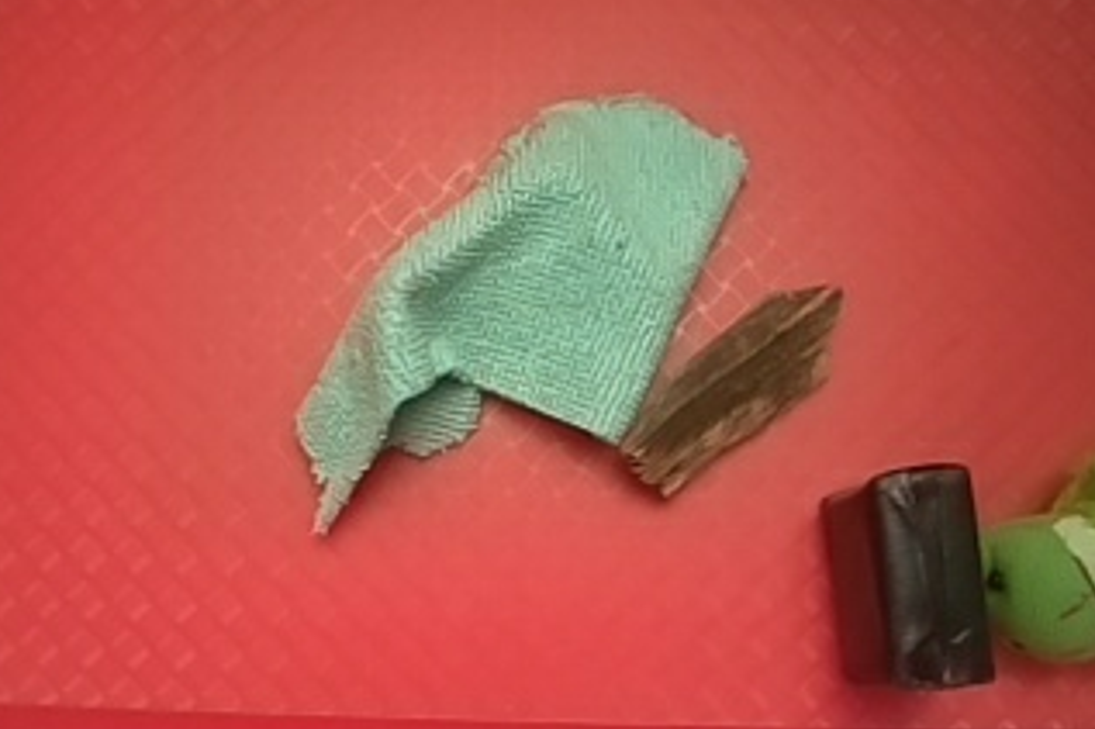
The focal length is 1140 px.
Input: Relative to the tray seen at (15, 60), is the camera's pointing error a leftward one?
Output: no
Input: If a printed copy of the photo were rotated by 180 degrees twice, where would the tray seen at (15, 60) be, left or right?
Output: left
Input: Pushing the black block seen at (913, 571) leftward: does that bring it nearer the image centre?
Output: yes
